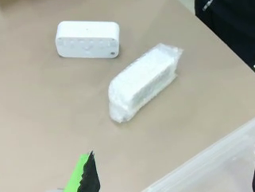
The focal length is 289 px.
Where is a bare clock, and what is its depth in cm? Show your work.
Position in the image: (87, 38)
Endpoints: (87, 57), (87, 21)
Span in the image = 57 - 21 = 36 px
Physical span ≈ 7.9 cm
Distance from the camera = focal length * physical span / span in the image = 289 * 7.9 / 36 = 63.4 cm
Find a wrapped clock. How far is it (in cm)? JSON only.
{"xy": [141, 80], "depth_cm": 51.4}
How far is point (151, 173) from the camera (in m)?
0.492
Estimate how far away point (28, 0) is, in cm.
73.1
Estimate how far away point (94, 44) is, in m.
0.591
